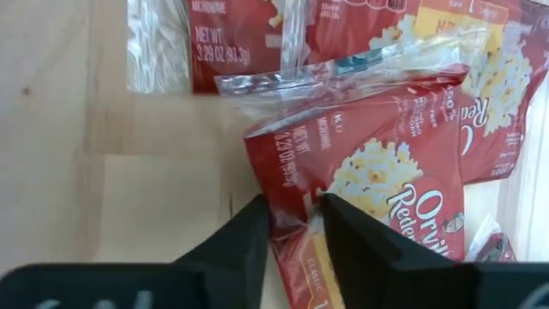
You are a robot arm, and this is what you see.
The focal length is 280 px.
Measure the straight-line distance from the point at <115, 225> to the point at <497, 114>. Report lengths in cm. approx 19.5 cm
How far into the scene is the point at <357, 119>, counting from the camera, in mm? 102 mm or so.
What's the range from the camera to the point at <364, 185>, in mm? Around 111 mm.
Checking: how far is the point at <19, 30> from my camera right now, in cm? Looks like 8.1 cm.
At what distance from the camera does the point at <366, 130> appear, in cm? I'd say 10.5 cm.
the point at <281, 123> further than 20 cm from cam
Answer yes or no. No
